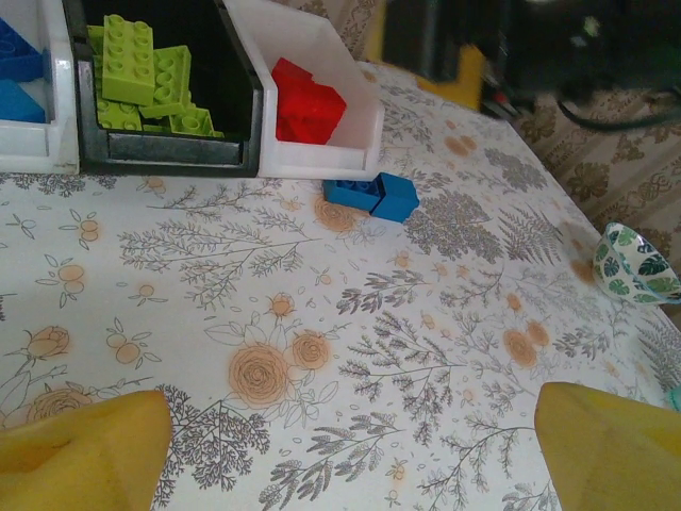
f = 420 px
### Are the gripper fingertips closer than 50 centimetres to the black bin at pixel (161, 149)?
Yes.

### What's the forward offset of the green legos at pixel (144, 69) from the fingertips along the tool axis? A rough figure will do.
10 inches.

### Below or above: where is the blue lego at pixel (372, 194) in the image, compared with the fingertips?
In the image, the blue lego at pixel (372, 194) is above the fingertips.

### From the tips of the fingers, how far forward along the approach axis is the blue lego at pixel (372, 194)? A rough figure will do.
12 inches.

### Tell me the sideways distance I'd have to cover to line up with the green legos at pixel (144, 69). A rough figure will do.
Left 6 inches.

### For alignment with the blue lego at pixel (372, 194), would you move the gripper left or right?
Right.

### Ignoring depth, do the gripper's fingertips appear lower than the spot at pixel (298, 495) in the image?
No.

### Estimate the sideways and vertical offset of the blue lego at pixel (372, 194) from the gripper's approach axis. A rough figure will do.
Right 1 inch, then down 2 inches.

